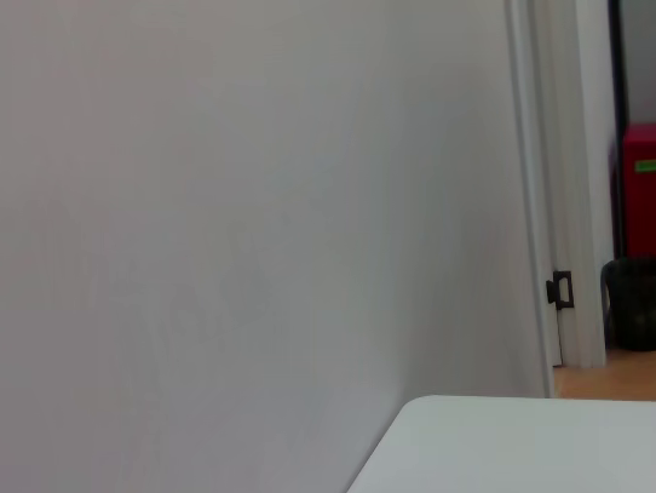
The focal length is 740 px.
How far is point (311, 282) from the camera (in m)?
0.611
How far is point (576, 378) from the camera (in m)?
2.382
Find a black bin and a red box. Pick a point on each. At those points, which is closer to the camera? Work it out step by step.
Black bin: pixel (643, 304), depth ≈ 237.2 cm
Red box: pixel (652, 182), depth ≈ 265.4 cm
Compare the depths: 237.2 < 265.4
Closer: black bin
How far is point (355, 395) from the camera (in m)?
0.681
